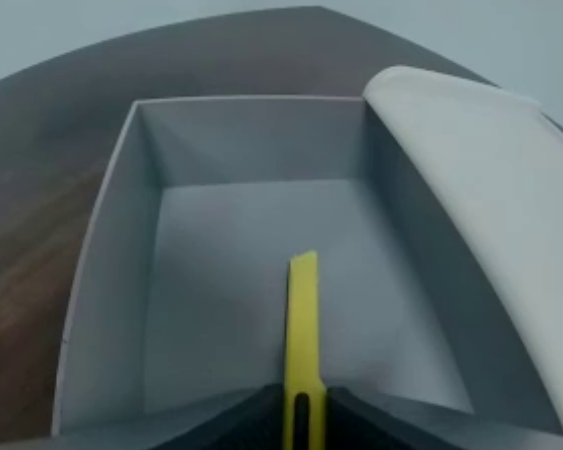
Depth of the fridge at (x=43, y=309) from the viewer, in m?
no fridge in this image
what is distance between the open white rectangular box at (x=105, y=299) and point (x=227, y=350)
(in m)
0.054
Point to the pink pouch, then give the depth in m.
not in the image
